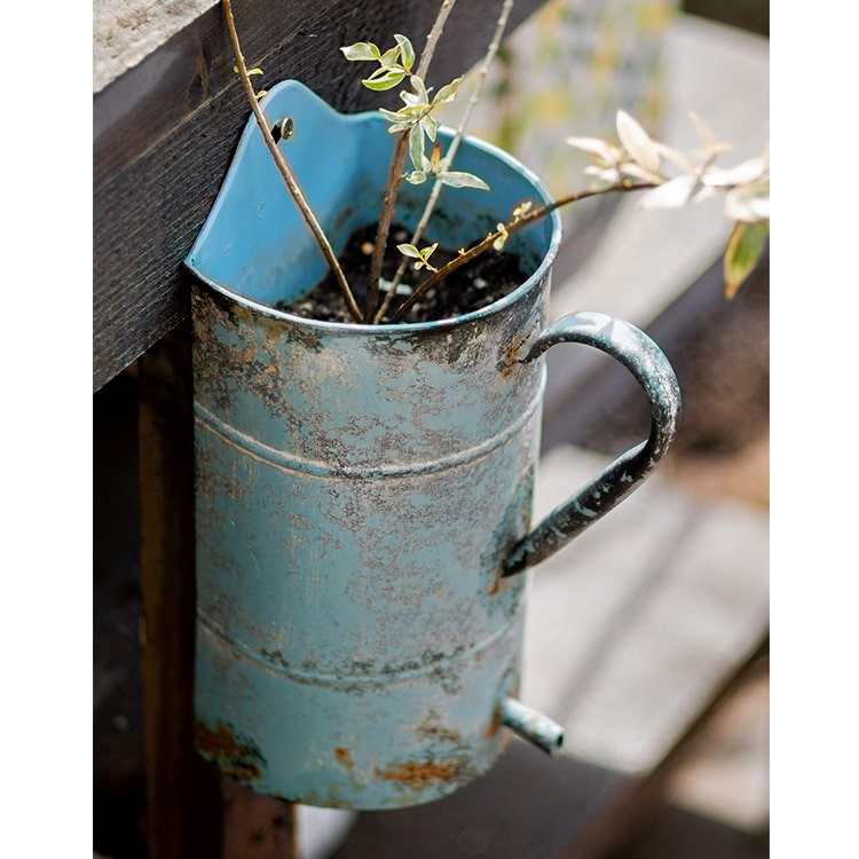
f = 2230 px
Judging by the image, how wide do you think the curved metal handle is? Reply in plain English.
Somewhere near 7 centimetres.
Before I go further, how long is the pot rim? Reply in plain English.
Roughly 14 centimetres.
Looking at the picture, what's the actual width of the blue metal pitcher? Reply in plain English.
About 18 centimetres, judging by the image.
